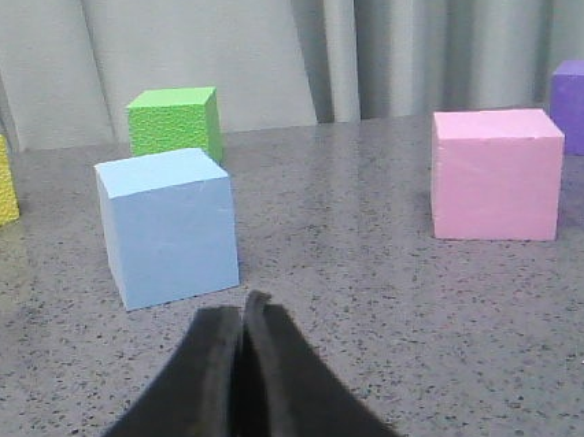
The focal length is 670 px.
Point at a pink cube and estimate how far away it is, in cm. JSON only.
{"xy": [495, 170], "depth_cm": 36.0}
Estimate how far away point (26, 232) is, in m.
0.442
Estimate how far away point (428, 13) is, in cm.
65.1
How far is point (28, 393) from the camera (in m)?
0.275
